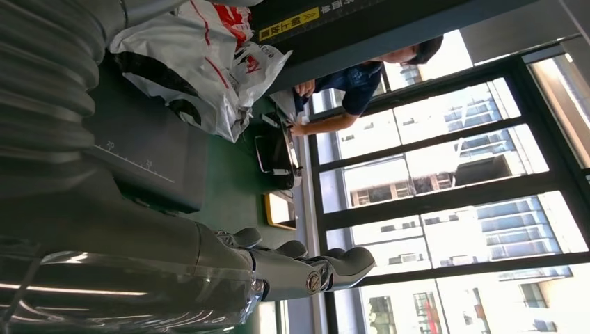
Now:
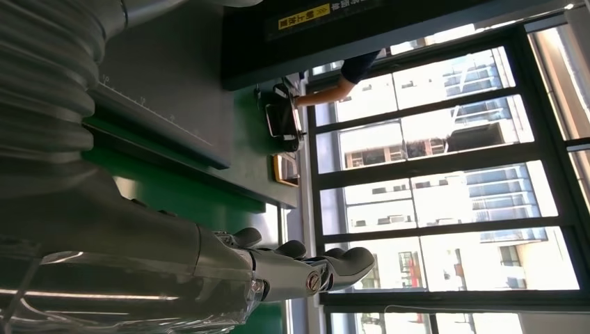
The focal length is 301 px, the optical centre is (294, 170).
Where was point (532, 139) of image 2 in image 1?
[545, 169]
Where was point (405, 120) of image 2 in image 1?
[410, 154]
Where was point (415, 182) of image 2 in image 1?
[424, 219]
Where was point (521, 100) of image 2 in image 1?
[528, 129]
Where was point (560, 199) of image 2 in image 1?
[585, 230]
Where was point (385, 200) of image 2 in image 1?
[395, 238]
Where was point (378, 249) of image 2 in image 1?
[391, 291]
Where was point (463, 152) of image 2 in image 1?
[471, 185]
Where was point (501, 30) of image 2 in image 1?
[497, 64]
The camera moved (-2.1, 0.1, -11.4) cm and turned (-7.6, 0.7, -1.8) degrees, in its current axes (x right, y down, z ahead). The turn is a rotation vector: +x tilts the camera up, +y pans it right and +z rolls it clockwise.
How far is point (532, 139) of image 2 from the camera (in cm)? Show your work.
Same point in image 1: (545, 169)
Lens distortion: small
With the camera's turn undone = (545, 169) rotated by (7.6, -0.7, 1.8) degrees = (541, 137)
Parallax in x = 541 − 532 = 9 px, too small to triangulate
Depth by eye ≈ 253.6 cm
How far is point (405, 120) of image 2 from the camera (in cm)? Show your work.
Same point in image 1: (410, 154)
Lens distortion: small
With the camera's turn undone = (410, 154) rotated by (7.6, -0.7, 1.8) degrees = (409, 117)
Parallax in x = 409 − 405 = 4 px, too small to triangulate
Depth by eye ≈ 313.5 cm
